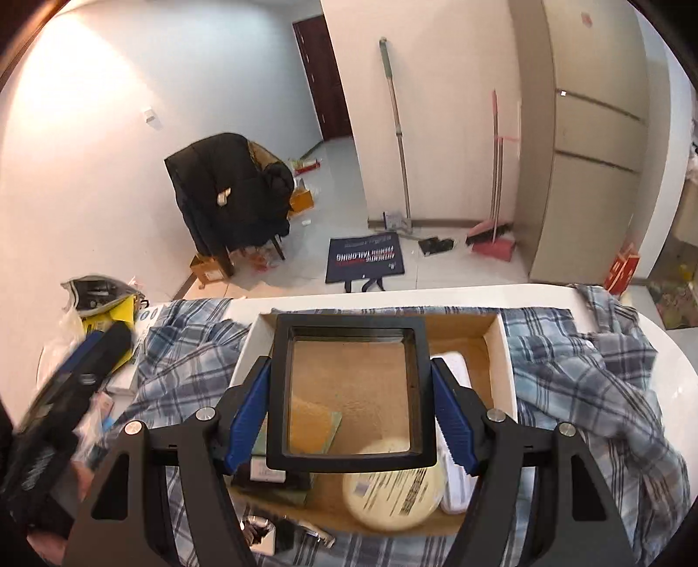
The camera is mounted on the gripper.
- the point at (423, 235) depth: 156.4 cm.
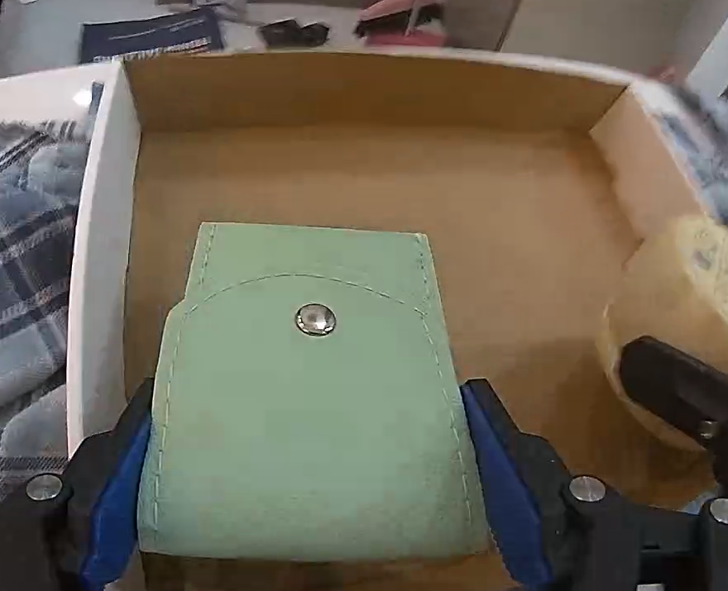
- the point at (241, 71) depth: 17.1 cm.
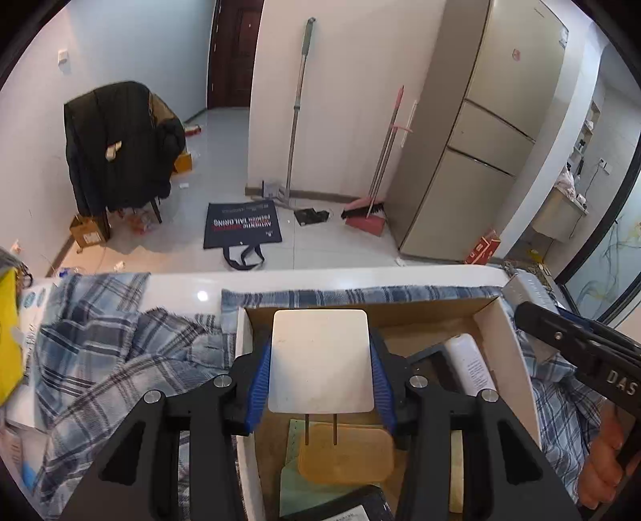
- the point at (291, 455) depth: 12.7 cm.
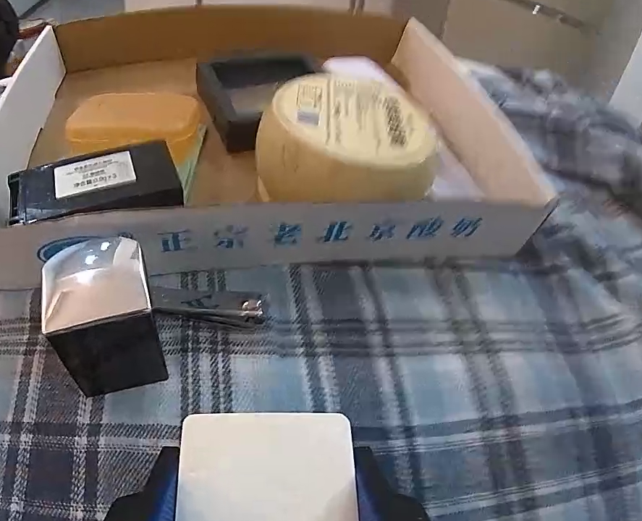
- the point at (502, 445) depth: 13.7 cm.
